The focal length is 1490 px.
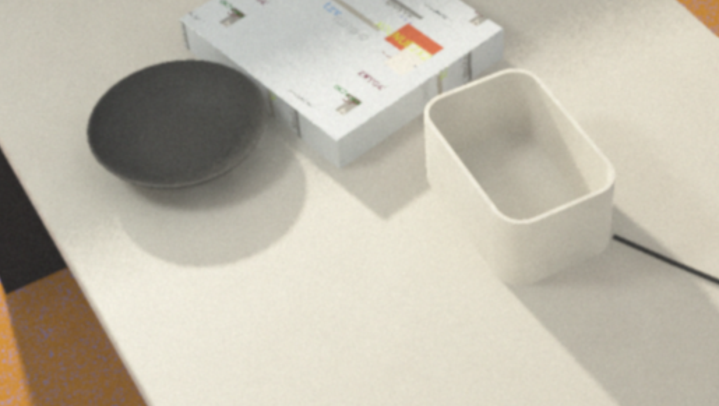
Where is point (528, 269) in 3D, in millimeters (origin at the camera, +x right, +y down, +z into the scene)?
(157, 62, 1382)

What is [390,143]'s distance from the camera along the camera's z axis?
1533mm

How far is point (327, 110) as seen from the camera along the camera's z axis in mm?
1509

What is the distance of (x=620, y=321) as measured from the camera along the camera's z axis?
136.2cm

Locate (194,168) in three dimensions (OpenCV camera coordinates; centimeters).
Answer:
(-16.6, -3.5, 152.1)

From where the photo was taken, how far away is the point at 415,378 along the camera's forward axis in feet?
4.384

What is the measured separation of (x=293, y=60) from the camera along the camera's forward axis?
1562 mm

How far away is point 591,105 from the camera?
5.086ft

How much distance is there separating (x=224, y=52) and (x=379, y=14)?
171mm

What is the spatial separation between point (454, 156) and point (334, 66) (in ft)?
0.726

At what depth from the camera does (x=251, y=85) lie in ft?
5.073

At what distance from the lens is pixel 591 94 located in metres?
1.561

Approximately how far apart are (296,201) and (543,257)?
0.263 metres

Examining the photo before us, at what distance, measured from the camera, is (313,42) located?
1.579 metres

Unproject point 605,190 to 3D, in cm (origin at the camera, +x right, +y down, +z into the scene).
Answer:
(22.4, -1.1, 135.1)

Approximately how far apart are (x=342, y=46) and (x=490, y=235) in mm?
309

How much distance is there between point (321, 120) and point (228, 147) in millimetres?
106
